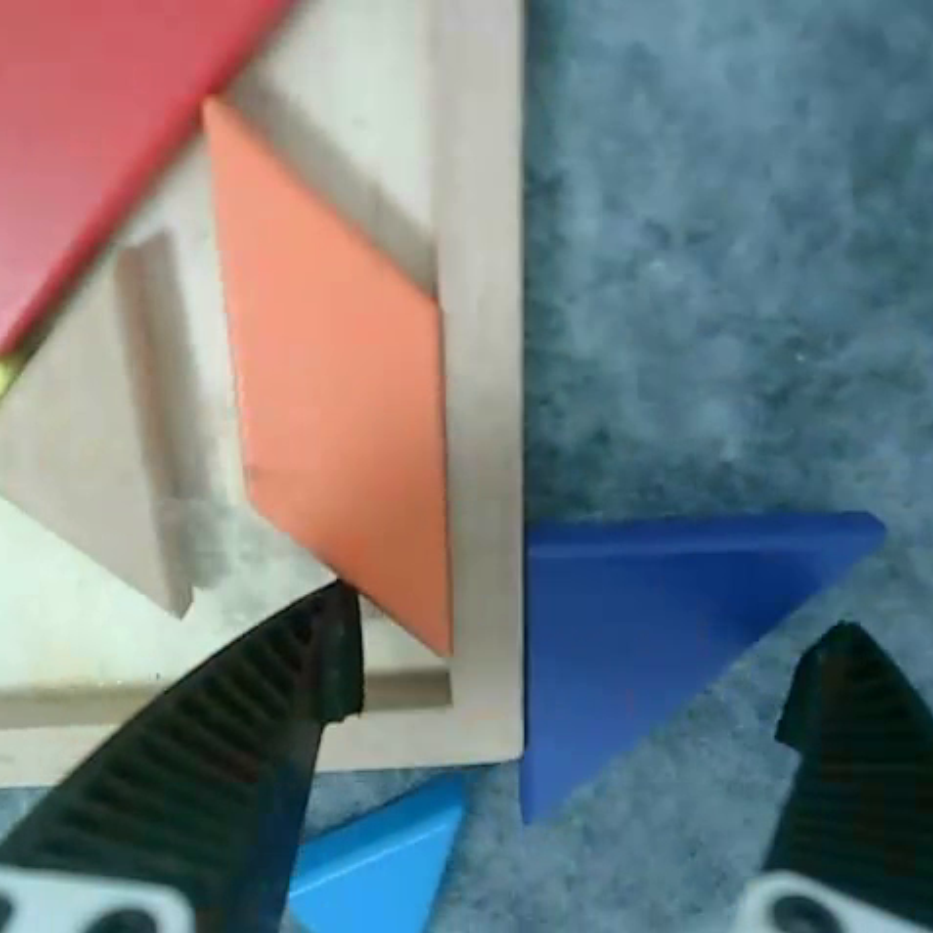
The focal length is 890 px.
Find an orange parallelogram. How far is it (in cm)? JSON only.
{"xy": [325, 409], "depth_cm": 12.0}
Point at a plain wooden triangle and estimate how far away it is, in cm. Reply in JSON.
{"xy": [83, 472], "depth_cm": 12.3}
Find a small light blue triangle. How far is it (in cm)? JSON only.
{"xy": [376, 871], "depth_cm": 13.7}
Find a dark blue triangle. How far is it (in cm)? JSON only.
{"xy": [652, 628], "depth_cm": 12.8}
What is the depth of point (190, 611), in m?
0.14
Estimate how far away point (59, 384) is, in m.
0.12
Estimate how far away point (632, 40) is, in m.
0.11
